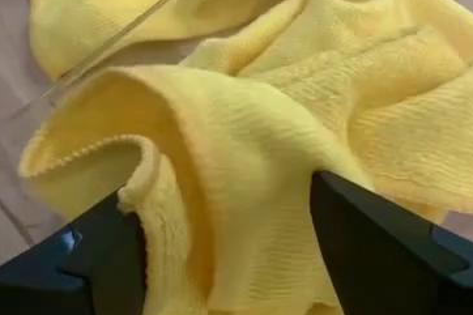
fingertips to the yellow towel @ [363, 137] under 4.7 inches? (yes/no) -> yes
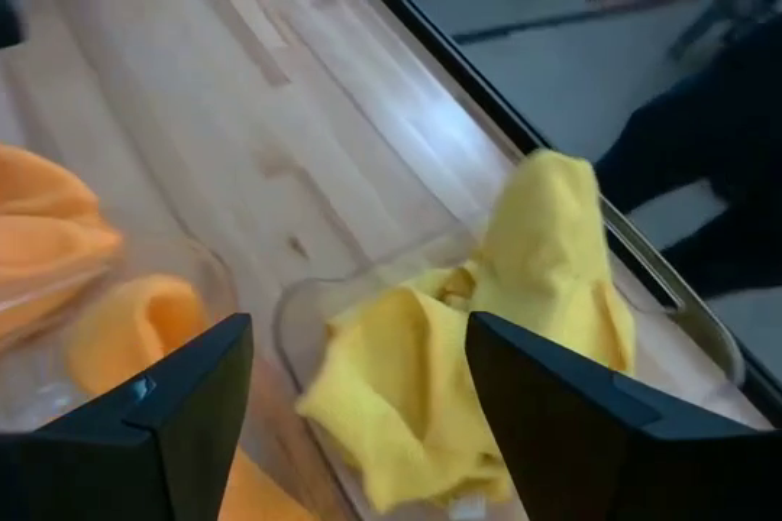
fingertips to the yellow basket @ [300, 313] under 4 inches? (yes/no) -> no
